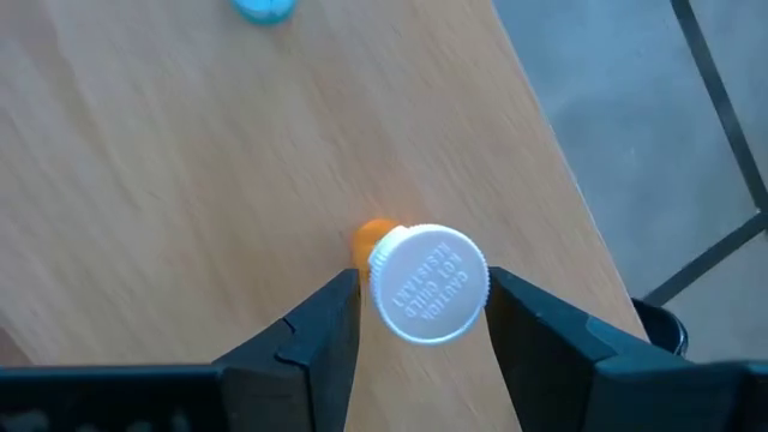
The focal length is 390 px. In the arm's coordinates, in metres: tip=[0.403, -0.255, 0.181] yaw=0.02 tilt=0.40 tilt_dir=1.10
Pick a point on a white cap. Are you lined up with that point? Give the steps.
White cap: pixel (430, 283)
Spot straight below the gripper: (428, 283)
Gap right in the picture ≈ -0.006 m
Gap up in the picture ≈ 0.004 m
Picture right, in the arm's axes = (cos(yaw), sin(yaw)) = (cos(0.02), sin(0.02)) = (1.000, 0.020)
Picture up, in the arm's axes = (-sin(yaw), cos(yaw)) = (-0.020, 1.000)
Move = gap right * picture right + gap up * picture up = -0.006 * (1.000, 0.020) + 0.004 * (-0.020, 1.000) = (-0.006, 0.004) m
Target = tip + move = (0.403, -0.255) + (-0.006, 0.004) = (0.397, -0.251) m
Distance to move = sqrt((-0.006)^2 + 0.004^2) = 0.007 m
Lined up (within 0.02 m)? 0.007 < 0.02, so yes
